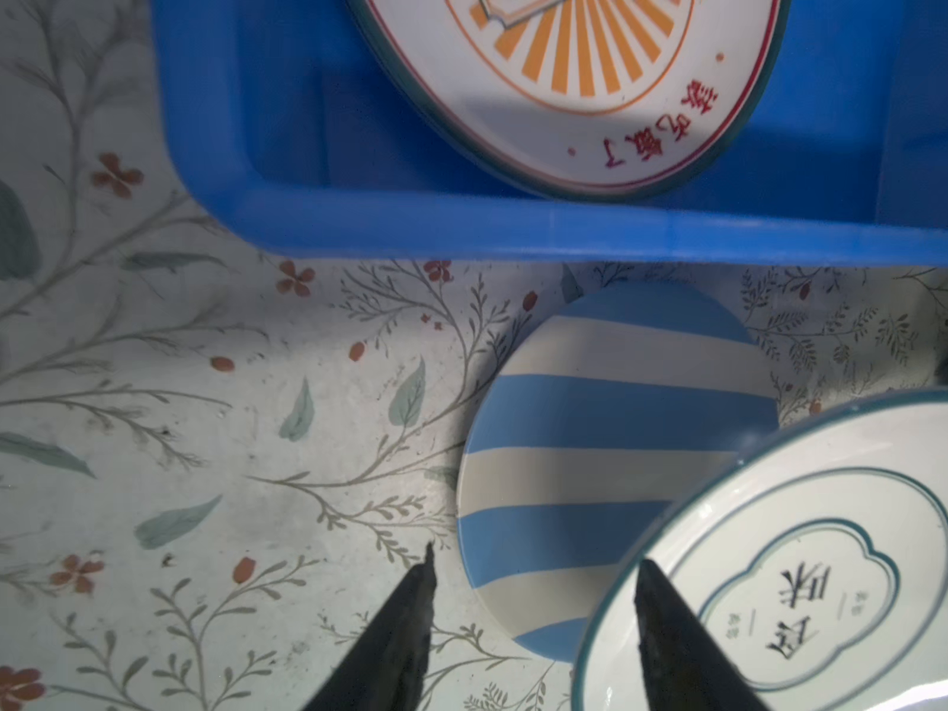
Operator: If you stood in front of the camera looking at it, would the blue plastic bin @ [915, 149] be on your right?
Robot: No
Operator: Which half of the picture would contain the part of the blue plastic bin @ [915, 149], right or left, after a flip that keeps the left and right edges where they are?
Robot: Right
